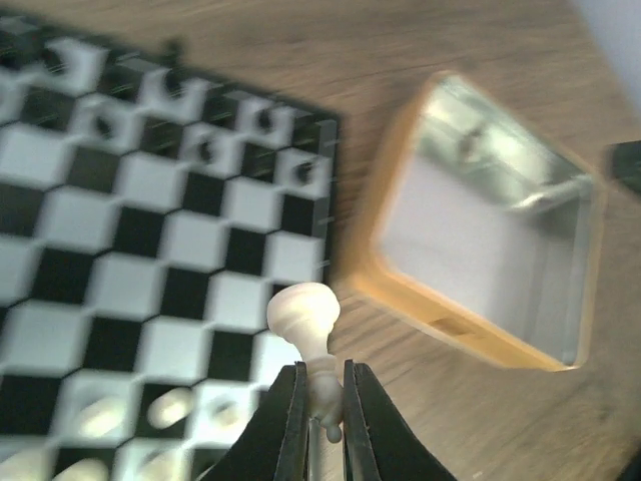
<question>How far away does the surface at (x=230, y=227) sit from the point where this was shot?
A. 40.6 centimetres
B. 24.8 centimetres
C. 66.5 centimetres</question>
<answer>B. 24.8 centimetres</answer>
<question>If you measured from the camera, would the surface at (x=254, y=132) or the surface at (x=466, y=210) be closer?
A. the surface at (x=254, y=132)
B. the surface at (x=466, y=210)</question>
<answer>A. the surface at (x=254, y=132)</answer>
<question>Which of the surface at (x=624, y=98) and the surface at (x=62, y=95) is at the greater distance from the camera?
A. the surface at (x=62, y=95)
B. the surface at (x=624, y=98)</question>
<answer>B. the surface at (x=624, y=98)</answer>
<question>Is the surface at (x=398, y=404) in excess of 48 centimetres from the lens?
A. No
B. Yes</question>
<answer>A. No</answer>
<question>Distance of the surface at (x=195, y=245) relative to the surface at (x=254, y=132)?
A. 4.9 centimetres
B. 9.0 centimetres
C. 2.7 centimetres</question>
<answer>B. 9.0 centimetres</answer>
